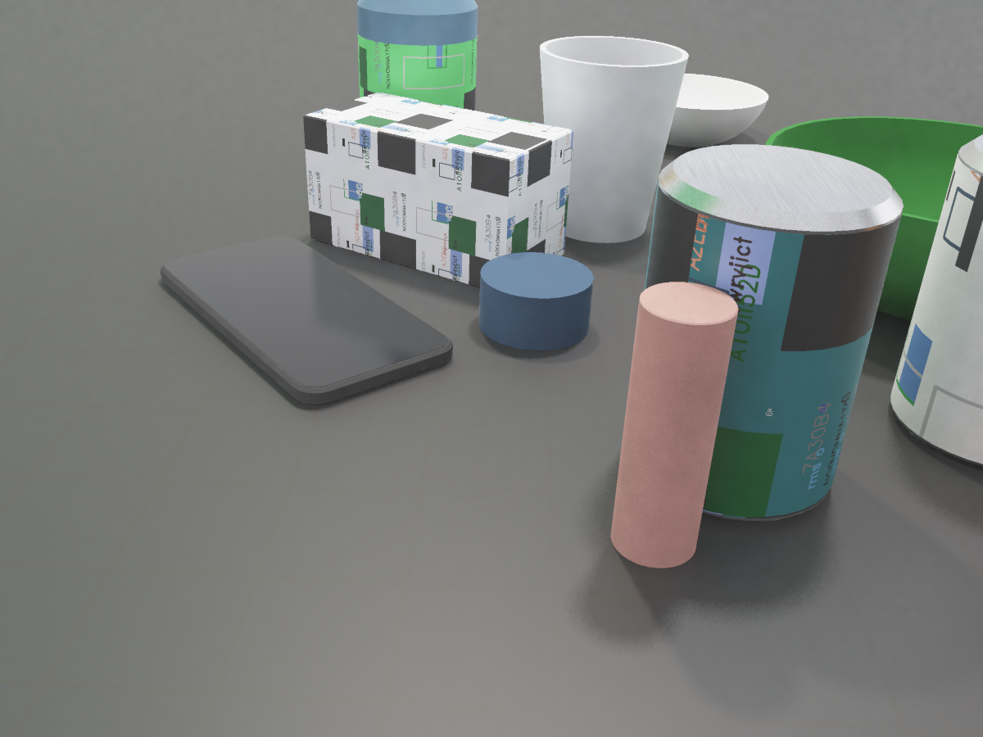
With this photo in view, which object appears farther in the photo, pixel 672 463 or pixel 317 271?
pixel 317 271

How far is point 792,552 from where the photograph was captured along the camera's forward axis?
0.312 metres

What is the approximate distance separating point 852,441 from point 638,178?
0.208 m

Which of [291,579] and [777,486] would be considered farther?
[777,486]

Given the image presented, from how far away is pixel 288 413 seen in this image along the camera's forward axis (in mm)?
374

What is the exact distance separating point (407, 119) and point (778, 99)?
47.2cm

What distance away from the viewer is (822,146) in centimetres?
53.4

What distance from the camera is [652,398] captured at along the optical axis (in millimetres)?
275

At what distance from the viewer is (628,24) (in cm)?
114.9

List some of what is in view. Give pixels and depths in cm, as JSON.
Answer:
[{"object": "can", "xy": [791, 303], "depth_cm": 28.0}, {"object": "phone", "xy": [305, 318], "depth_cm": 42.7}]

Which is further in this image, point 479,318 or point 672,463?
point 479,318

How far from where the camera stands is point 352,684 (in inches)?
10.16

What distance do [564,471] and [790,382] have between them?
90mm

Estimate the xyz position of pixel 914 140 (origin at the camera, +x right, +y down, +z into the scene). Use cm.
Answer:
(23.8, -12.8, 54.1)

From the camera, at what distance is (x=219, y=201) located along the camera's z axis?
575 millimetres

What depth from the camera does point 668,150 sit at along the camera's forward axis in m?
0.700

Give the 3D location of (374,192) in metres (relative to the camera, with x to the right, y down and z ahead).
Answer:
(-0.059, -0.089, 0.491)

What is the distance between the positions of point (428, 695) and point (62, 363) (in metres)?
0.236
